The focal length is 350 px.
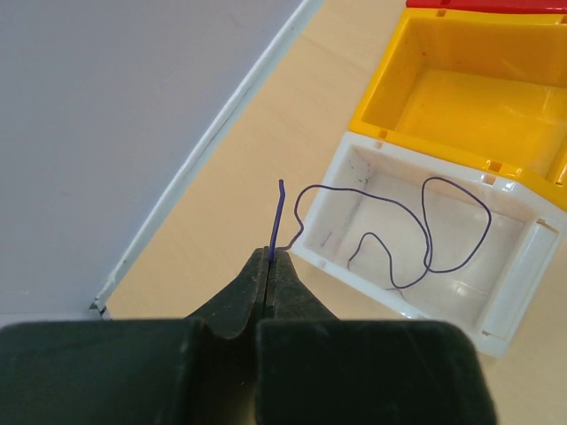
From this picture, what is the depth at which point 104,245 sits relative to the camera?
1.772 ft

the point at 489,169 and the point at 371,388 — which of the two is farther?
the point at 489,169

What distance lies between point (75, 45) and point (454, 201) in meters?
0.41

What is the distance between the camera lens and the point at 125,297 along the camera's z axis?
543 mm

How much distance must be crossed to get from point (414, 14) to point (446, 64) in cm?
6.8

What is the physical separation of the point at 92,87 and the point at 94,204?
0.17 metres

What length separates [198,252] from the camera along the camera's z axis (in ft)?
1.58

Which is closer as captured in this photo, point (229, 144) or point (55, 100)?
point (55, 100)

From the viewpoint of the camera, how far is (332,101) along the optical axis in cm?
41.7

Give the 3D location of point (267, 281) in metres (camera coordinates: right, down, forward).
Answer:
(-0.006, 0.019, 0.104)

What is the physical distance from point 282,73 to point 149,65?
0.17 meters

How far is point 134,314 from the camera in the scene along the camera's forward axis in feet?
1.73

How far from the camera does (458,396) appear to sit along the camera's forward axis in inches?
1.17

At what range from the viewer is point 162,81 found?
429 mm

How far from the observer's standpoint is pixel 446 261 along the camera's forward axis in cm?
32.0

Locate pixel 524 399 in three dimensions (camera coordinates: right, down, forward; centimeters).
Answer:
(19.1, 14.6, 27.5)

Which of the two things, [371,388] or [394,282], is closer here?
[371,388]

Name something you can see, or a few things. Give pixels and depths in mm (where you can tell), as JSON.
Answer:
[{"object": "dark purple cable", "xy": [425, 232]}, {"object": "white bin", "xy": [509, 297], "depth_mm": 258}]
